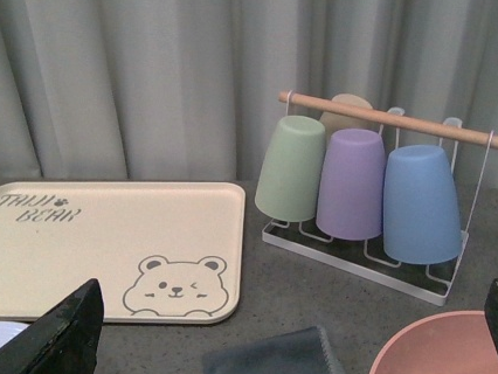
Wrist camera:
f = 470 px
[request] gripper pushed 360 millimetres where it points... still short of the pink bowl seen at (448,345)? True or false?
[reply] False
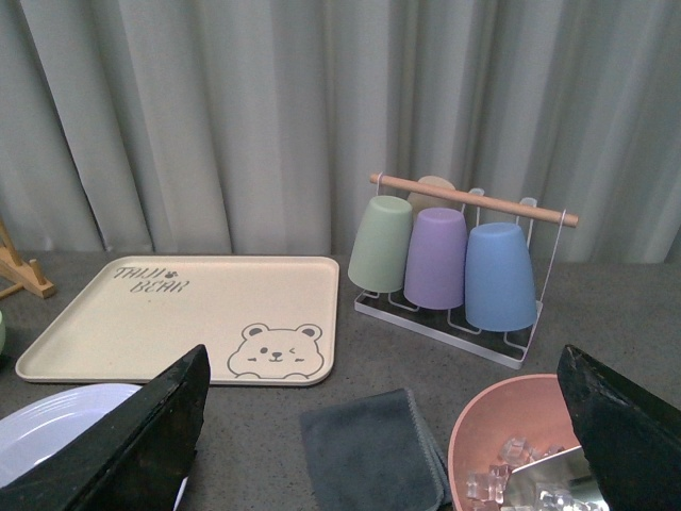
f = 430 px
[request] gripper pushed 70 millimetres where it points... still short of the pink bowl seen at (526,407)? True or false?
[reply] True
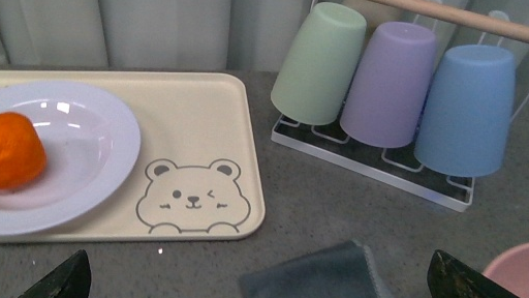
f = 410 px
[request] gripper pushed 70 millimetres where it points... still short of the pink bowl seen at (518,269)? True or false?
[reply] True
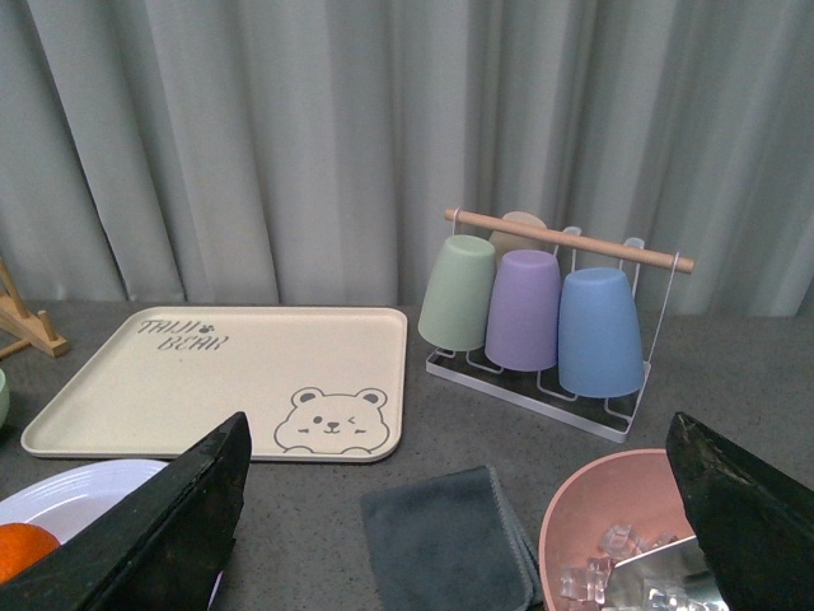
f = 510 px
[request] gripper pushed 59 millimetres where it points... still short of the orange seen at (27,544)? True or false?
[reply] True
